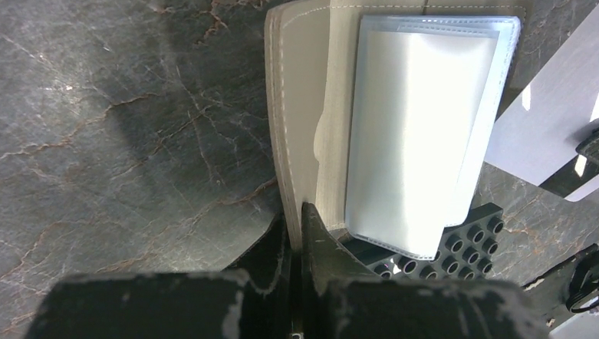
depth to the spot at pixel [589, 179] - 5.8 inches
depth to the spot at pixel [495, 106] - 5.4 inches
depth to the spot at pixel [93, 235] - 4.8 inches
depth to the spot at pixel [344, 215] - 6.3 inches
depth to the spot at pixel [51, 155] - 4.1 inches
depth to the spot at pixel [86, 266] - 4.9 inches
